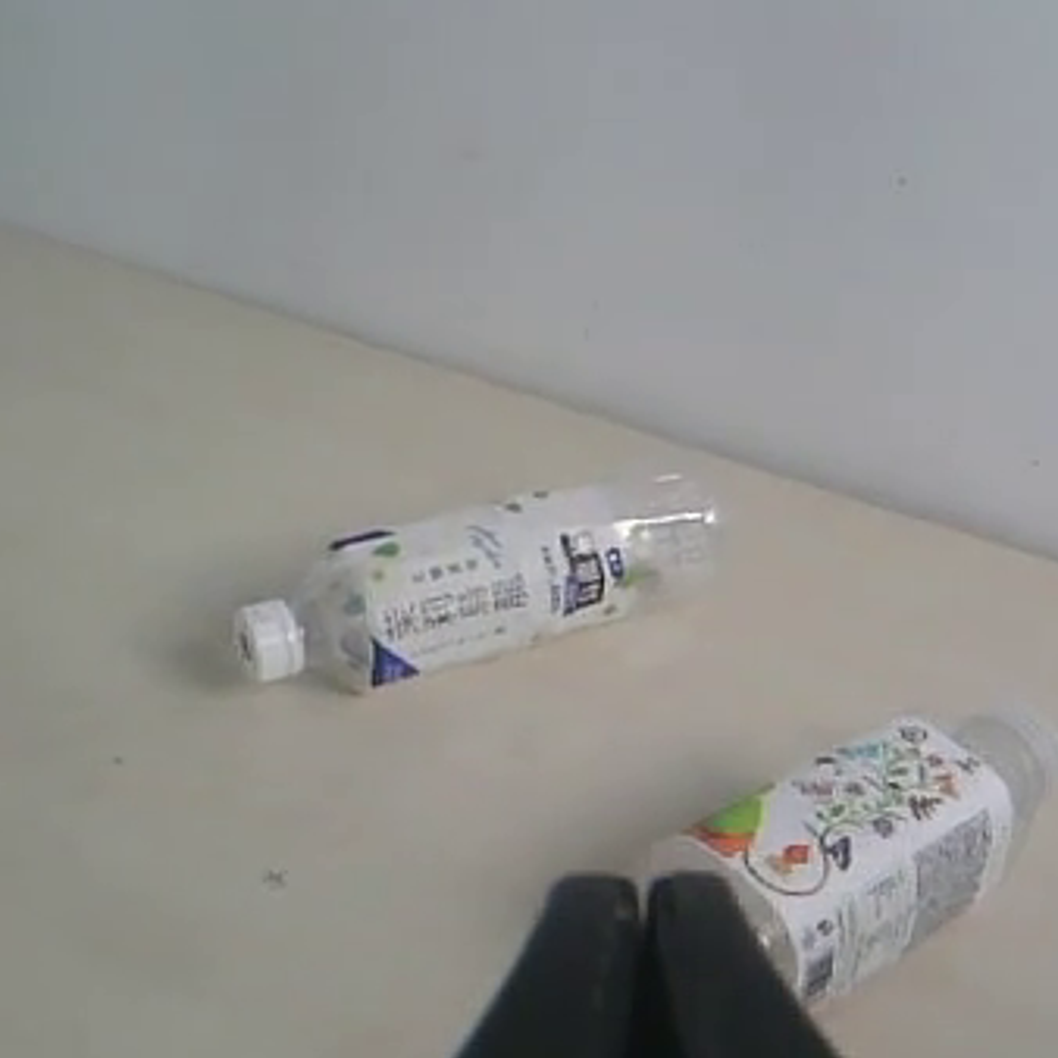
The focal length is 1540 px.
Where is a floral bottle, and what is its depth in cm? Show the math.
Position in the image: (874, 837)
Edge pixels: (820, 756), (922, 939)
Apparent span = sqrt((922 - 820)**2 + (939 - 756)**2) = 210 px
Physical span ~ 6.8 cm
Depth = focal length * physical span / apparent span = 1540 * 6.8 / 210 = 49.9 cm
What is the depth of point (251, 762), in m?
0.589
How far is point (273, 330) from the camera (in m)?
0.912
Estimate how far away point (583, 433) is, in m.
0.847
